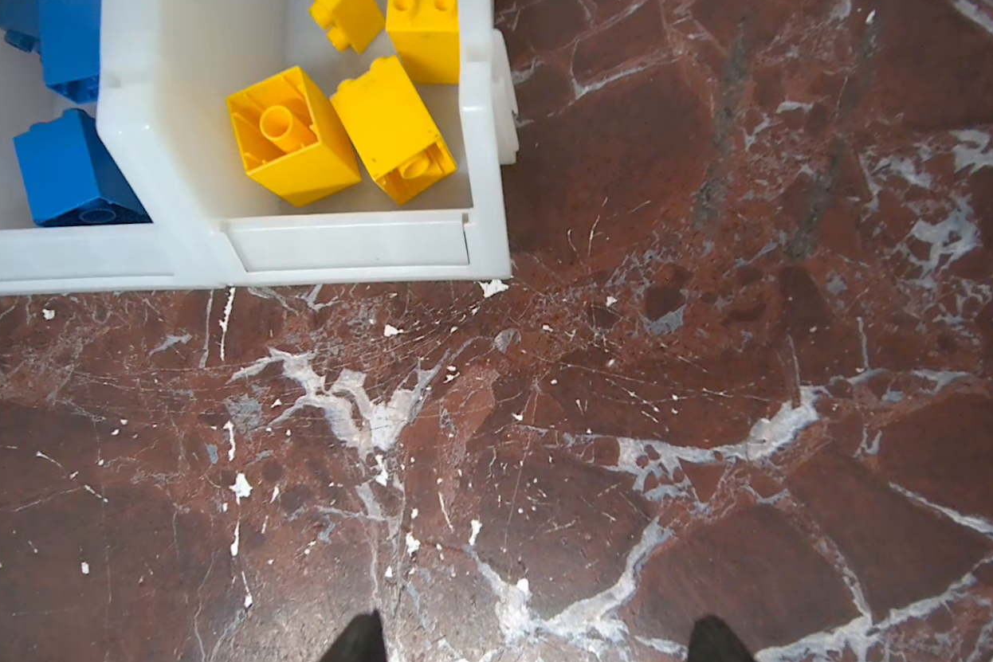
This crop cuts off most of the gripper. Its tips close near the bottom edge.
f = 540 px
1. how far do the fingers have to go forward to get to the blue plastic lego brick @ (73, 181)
16.4 cm ahead.
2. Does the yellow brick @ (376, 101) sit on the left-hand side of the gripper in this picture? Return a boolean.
True
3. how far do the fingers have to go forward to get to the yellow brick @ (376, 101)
About 16.7 cm along the axis.
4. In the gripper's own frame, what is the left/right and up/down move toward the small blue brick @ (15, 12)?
To line the gripper up with the small blue brick @ (15, 12) in its own frame, it should move 22.9 cm to the left and 9.9 cm up.
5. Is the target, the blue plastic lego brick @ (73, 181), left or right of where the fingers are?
Left, judging by the image.
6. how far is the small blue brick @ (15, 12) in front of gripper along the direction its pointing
I'd say 20.4 cm.
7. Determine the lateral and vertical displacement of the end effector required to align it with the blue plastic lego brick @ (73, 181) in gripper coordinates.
Move the gripper 19.5 cm to the left and 3.9 cm up.
